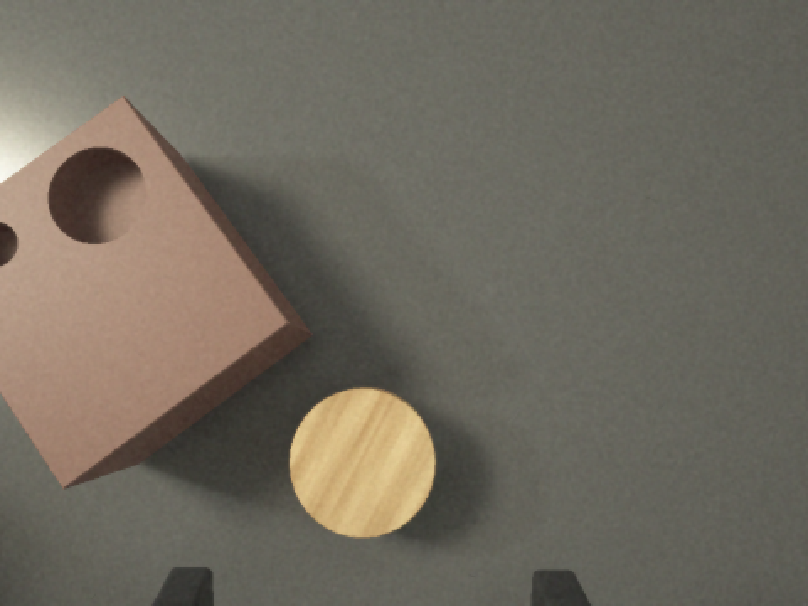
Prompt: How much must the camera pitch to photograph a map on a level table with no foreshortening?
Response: 7 degrees.

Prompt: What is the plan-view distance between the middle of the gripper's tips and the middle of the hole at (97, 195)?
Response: 14.9 centimetres.

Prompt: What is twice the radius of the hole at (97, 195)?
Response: 3.4 centimetres.

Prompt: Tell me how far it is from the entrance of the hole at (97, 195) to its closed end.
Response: 1.7 centimetres.

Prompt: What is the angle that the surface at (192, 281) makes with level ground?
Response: 0 degrees.

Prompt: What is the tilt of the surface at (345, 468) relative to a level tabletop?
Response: 0 degrees.

